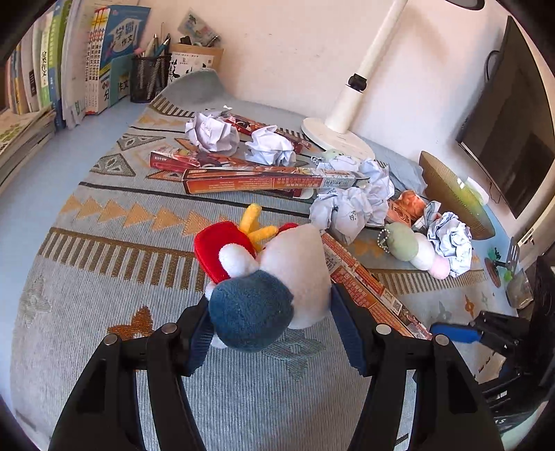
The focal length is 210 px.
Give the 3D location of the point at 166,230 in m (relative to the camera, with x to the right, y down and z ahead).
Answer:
(-0.085, -0.001, 0.153)

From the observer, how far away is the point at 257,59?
32.5 cm

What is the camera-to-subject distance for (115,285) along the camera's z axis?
4.38 inches

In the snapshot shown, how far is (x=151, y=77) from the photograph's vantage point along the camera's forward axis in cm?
27.5

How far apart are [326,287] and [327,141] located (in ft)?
0.969

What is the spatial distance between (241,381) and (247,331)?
55mm

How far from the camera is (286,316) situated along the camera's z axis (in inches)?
3.47

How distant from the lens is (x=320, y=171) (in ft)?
0.609

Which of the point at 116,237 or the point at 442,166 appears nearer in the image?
the point at 116,237

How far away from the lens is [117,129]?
22.2cm

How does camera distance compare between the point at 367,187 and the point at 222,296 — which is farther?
the point at 367,187

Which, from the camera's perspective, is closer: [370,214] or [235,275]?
[235,275]

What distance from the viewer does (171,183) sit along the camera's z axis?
186 mm

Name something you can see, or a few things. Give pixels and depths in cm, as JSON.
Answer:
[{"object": "plush toy", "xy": [274, 278], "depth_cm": 9.3}, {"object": "patterned mat", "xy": [103, 312], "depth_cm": 9.7}]

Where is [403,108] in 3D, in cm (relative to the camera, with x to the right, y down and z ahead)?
(32.8, -31.4, 40.3)

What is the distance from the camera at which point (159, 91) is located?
1.001 feet

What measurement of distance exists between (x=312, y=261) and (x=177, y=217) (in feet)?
0.392

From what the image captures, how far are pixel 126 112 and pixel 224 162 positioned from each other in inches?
10.20
